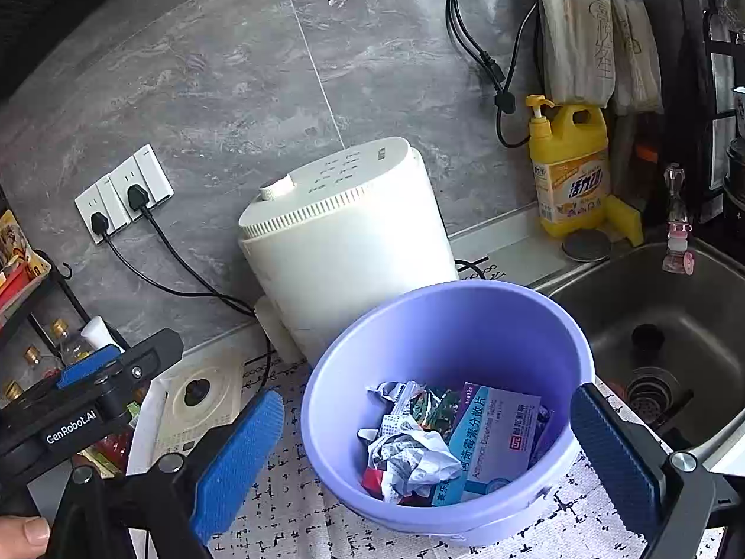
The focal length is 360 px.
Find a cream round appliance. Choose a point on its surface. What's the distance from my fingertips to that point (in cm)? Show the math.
Where the fingertips would meet: at (427, 383), depth ≈ 12.9 cm
Cream round appliance: at (347, 233), depth ≈ 30.0 cm
Forward = object depth − fingertip depth = 30.0 − 12.9 = 17.1 cm
Right of the fingertips ≈ -6.6 cm
Down from the fingertips ≈ -7.8 cm
Straight-line distance = √(forward² + right² + down²) = √(17.1² + (-6.6)² + (-7.8)²) = 19.9 cm
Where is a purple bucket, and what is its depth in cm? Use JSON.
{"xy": [502, 335], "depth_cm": 29.6}
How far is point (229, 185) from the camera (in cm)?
45.5
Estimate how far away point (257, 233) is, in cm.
30.2
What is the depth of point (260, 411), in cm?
9.7
